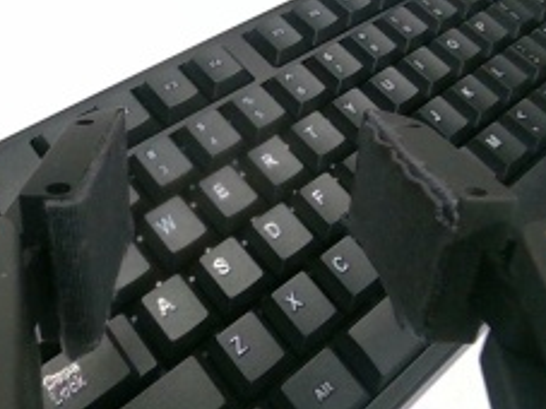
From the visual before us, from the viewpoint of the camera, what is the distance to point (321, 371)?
0.439 feet

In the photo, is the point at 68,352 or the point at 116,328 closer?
the point at 68,352

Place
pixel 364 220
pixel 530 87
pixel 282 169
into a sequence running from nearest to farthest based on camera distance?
pixel 364 220
pixel 282 169
pixel 530 87

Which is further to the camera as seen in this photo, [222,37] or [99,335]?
[222,37]

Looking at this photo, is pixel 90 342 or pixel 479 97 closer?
pixel 90 342

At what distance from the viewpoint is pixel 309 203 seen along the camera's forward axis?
155 millimetres

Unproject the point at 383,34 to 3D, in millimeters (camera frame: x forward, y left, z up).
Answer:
(199, -40, 63)

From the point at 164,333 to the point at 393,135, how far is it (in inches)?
2.81

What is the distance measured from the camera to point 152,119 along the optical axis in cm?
16.3

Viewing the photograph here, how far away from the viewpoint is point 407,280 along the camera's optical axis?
0.096 meters

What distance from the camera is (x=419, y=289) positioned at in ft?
0.299

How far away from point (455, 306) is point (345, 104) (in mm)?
103

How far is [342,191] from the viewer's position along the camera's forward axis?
16.0 cm

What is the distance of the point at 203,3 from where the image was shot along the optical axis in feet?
0.724

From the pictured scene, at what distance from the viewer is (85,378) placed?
0.118m

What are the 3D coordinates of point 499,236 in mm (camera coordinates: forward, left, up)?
(83, -33, -5)

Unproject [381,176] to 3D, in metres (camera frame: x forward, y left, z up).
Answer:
(0.104, -0.020, 0.005)

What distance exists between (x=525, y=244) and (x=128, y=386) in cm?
9.1

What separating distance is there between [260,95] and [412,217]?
0.092 m

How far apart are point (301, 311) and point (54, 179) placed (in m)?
0.080

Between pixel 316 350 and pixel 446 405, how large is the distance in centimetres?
4.5

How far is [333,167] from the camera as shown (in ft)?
0.561

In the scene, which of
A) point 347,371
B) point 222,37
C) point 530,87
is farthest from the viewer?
point 530,87
